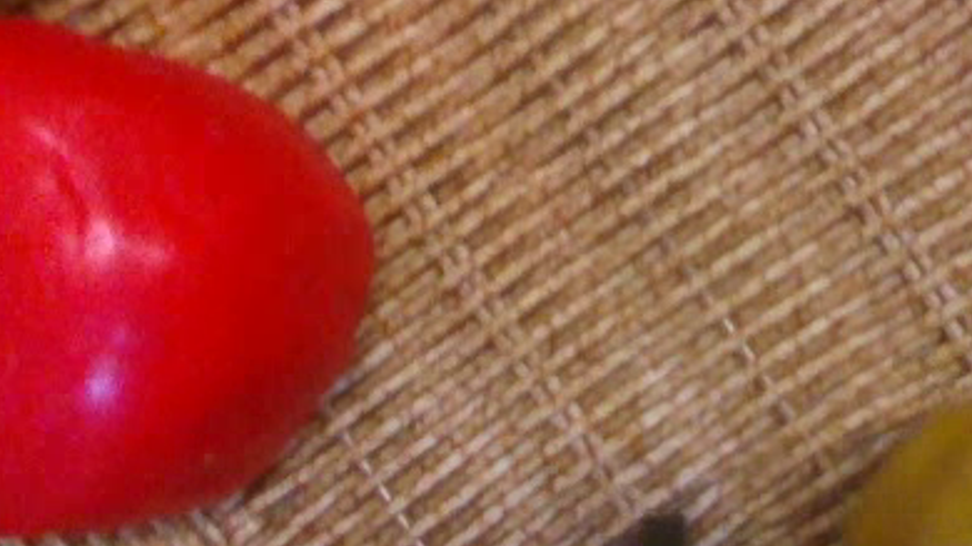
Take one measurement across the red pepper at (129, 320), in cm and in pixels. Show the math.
Real size ≈ 6.1 cm
Opposite edges: (129, 51), (129, 522)
Apparent size = 522 − 51 = 471 px
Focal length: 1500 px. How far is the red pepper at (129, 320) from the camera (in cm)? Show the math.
Distance = focal length × real size ÷ apparent size = 1500 × 6.1 ÷ 471 = 19.4 cm
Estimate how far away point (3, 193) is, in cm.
18.3
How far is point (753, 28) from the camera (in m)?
0.219
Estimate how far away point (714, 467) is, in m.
0.225
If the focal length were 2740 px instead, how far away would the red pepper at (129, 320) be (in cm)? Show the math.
Distance = focal length × real size ÷ apparent size = 2740 × 6.1 ÷ 471 = 35.5 cm
